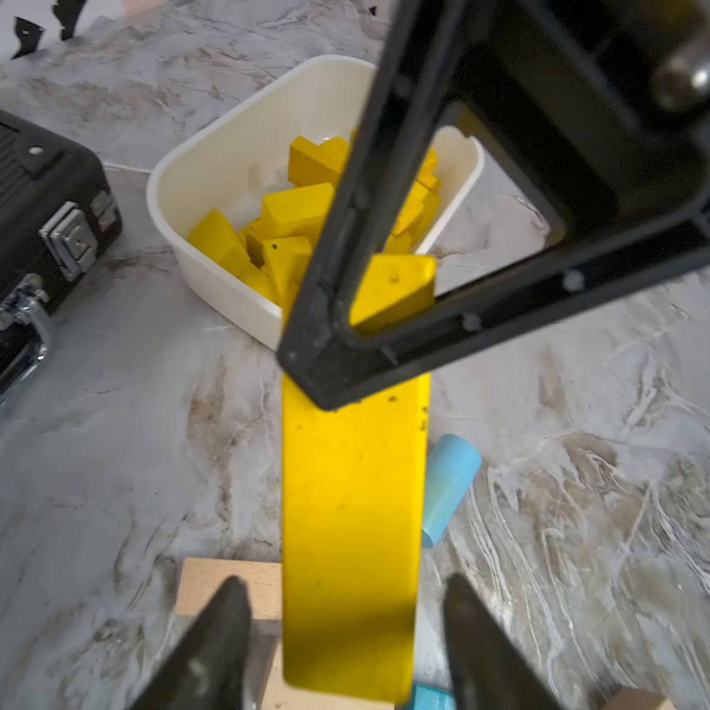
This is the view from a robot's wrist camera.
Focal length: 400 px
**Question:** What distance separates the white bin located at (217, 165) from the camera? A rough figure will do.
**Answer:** 279mm

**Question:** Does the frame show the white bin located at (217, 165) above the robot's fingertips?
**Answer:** Yes

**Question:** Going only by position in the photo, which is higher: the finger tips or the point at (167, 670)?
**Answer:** The finger tips

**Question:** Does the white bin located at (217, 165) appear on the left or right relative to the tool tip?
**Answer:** Left

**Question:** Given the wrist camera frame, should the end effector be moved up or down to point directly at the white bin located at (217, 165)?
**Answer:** Up

